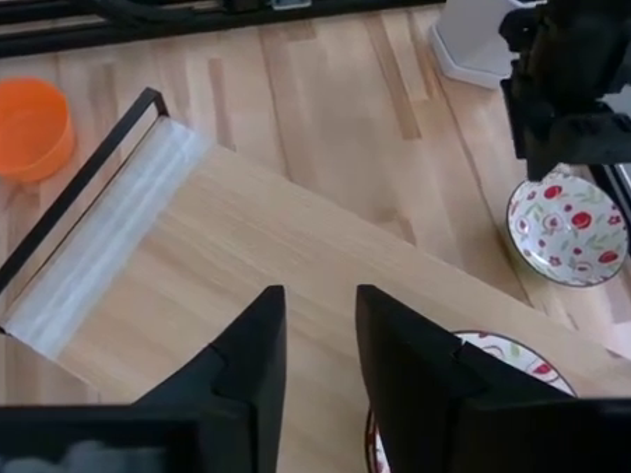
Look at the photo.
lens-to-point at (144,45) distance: 22.3in
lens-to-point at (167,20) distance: 21.9in
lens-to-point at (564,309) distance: 19.1in
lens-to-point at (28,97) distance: 19.5in
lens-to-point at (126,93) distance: 21.2in
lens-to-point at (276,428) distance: 3.3in
